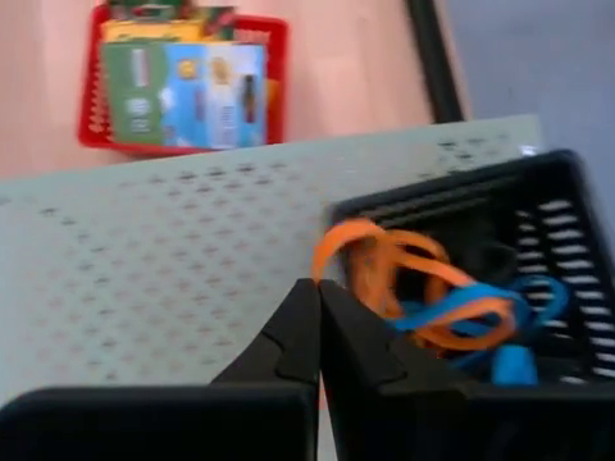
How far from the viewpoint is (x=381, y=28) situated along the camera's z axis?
15.36 inches

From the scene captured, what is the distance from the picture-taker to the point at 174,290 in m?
0.209

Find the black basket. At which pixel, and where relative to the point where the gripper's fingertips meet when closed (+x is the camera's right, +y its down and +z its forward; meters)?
(540,277), offset (0.105, 0.004, 0.091)

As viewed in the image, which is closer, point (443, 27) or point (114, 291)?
point (114, 291)

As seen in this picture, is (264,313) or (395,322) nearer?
(395,322)

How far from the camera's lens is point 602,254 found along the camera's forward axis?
0.178 metres

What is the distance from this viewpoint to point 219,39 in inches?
11.56

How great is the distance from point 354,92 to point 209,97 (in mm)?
150

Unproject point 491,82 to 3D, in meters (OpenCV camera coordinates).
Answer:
(0.597, -0.483, 1.390)

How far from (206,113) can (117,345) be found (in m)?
0.166

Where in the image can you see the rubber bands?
(424,288)

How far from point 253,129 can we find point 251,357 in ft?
0.806

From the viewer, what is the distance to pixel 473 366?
0.181m

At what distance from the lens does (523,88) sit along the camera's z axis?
1400mm

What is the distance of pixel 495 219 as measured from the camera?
0.206 meters

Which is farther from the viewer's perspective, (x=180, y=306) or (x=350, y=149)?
(x=350, y=149)

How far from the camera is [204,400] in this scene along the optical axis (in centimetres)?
3.3

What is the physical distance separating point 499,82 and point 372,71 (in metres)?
1.205

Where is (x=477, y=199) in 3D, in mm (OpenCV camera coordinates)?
(76, -14, 192)
